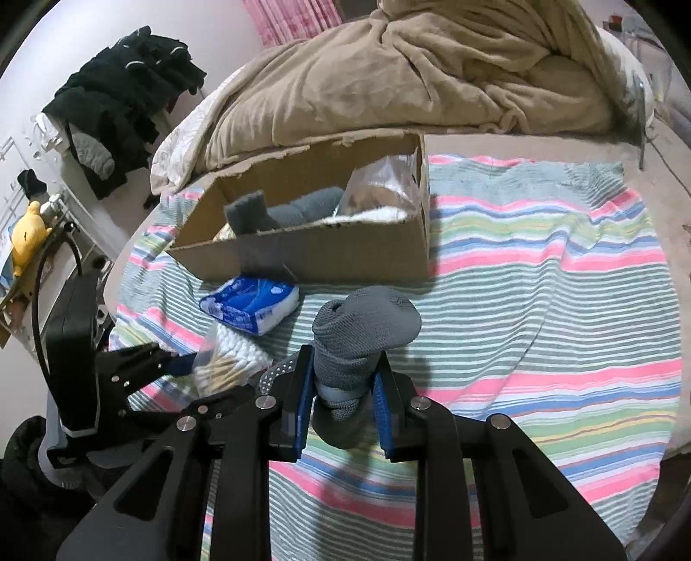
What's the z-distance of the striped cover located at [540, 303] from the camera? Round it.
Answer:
Approx. 5 inches
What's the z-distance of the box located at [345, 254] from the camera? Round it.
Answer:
Approx. 7 inches
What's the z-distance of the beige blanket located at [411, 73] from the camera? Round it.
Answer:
Approx. 13 inches
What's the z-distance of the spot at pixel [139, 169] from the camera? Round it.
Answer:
Approx. 52 inches
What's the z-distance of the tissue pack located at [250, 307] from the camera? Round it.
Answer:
Approx. 7 inches
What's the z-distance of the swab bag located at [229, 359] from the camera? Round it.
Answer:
Approx. 7 inches
